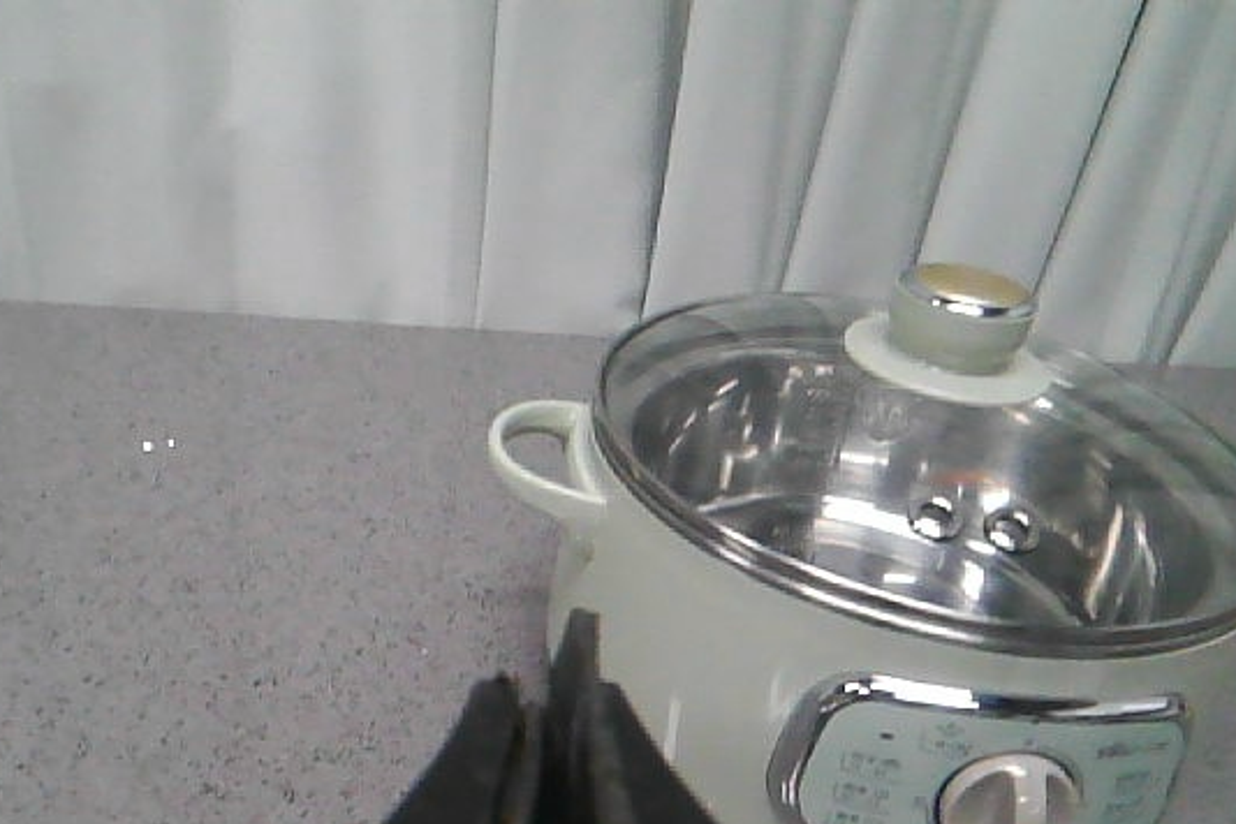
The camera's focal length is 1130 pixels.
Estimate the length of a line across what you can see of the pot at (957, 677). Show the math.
True span ≈ 22.8 cm
Edge pixels: (605, 364), (1171, 786)
Span in the image = √((1171 - 605)² + (786 - 364)²) = 706 px
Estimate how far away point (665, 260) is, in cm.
76.9
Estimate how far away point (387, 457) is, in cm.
62.3
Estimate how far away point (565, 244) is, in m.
0.76
